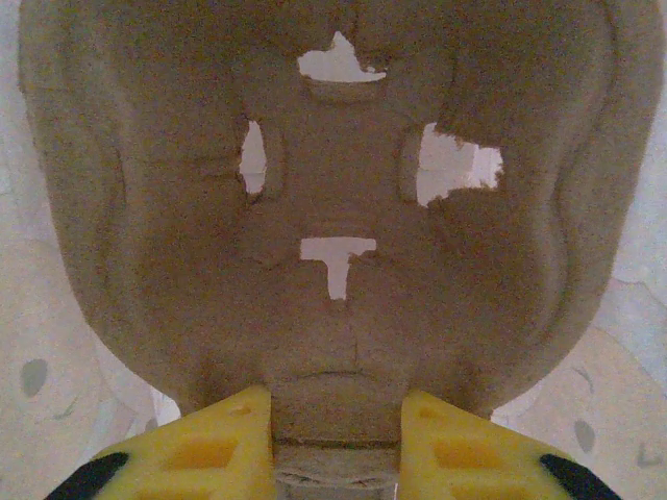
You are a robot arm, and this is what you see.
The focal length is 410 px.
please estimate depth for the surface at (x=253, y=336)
about 0.094 meters
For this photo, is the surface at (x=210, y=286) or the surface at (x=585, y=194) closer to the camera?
the surface at (x=585, y=194)
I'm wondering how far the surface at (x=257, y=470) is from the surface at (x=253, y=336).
about 0.034 meters
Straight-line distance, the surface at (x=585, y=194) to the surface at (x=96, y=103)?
about 0.089 meters
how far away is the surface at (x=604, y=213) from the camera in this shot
about 0.074 meters
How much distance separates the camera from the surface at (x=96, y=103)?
about 0.071 meters
